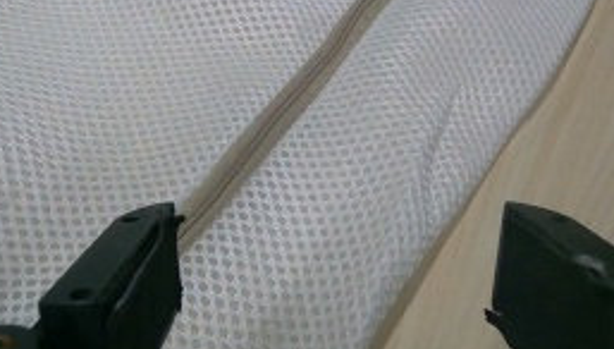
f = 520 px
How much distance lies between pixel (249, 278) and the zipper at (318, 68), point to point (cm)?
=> ~9.0 cm
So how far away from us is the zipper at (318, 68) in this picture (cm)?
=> ~20.8 cm
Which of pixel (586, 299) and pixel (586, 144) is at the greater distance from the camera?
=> Pixel (586, 144)
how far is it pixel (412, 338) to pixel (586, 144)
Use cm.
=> ~10.9 cm
